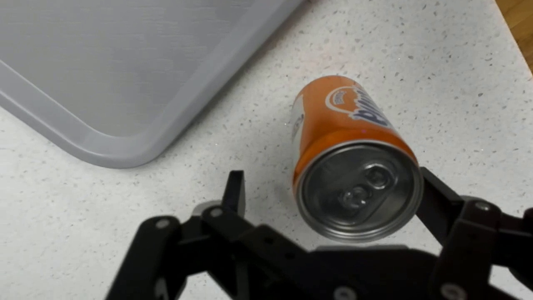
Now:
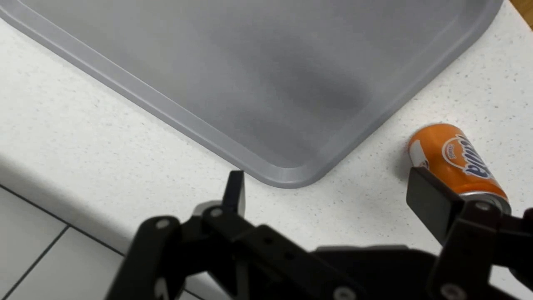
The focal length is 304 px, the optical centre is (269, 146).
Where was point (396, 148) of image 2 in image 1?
[277, 114]
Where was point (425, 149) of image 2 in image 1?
[306, 102]
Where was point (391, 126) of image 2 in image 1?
[267, 75]
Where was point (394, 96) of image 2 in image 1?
[264, 13]
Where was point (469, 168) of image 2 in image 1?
[360, 113]
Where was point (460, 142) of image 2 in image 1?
[356, 91]
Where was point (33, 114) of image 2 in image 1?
out of view
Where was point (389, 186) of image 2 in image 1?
[270, 178]
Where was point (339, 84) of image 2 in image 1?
out of view
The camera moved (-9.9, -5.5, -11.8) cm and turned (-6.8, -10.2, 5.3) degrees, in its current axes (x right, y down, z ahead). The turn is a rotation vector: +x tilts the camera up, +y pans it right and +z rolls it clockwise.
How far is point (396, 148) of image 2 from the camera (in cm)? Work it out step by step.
Match in image 1: (277, 114)
Lens distortion: small
Corrected for the turn = (277, 114) rotated by (6.8, 10.2, -5.3) degrees = (328, 73)
Parallax in y = 73 − 148 = -75 px
Pixels from centre = 73 − 146 = -73 px
Depth = (focal length × move down − pixels from centre × move ahead) ÷ parallax = (304 × (-5.5) − (-73) × (-11.8)) ÷ (-75) = (-1672 − 861.4) ÷ (-75) = -2533.4 ÷ (-75) = 33.8 cm
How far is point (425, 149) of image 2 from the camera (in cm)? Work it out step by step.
Match in image 1: (306, 102)
Lens distortion: small
Corrected for the turn = (306, 102) rotated by (6.8, 10.2, -5.3) degrees = (358, 56)
Parallax in y = 56 − 149 = -93 px
Pixels from centre = 56 − 146 = -90 px
Depth = (focal length × move down − pixels from centre × move ahead) ÷ parallax = (304 × (-5.5) − (-90) × (-11.8)) ÷ (-93) = (-1672 − 1062) ÷ (-93) = -2734 ÷ (-93) = 29.4 cm
